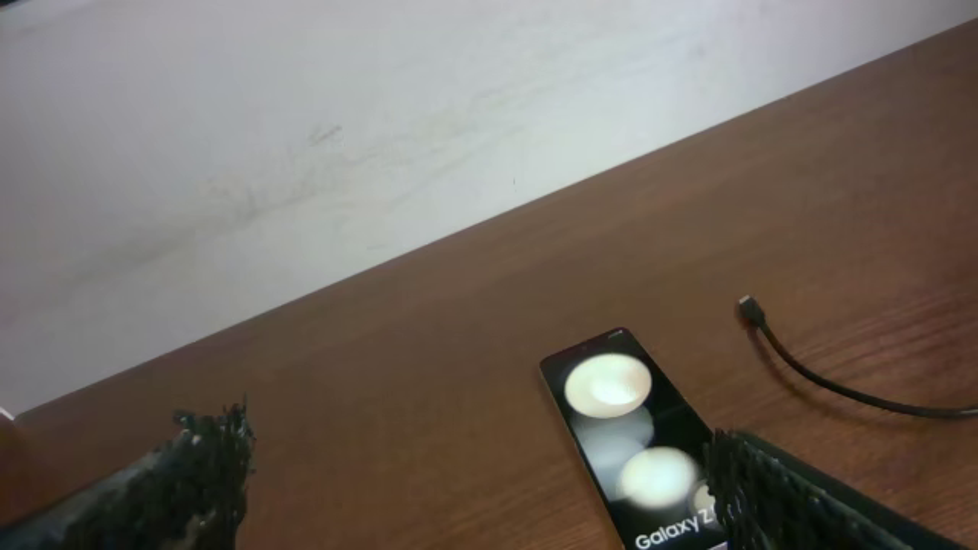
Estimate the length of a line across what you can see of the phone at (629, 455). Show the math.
Actual size ≈ 7.2 cm
Edges: (589, 475), (702, 420)
Apparent size = √((702 - 589)² + (475 - 420)²) = 126 px
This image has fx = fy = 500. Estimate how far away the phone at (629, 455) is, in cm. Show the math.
Distance = focal length × actual size / apparent size = 500 × 7.2 / 126 = 28.6 cm
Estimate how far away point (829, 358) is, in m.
0.293
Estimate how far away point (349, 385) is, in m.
0.434
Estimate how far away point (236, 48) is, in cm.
50.0
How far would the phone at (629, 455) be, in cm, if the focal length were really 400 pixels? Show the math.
Distance = focal length × actual size / apparent size = 400 × 7.2 / 126 = 22.9 cm
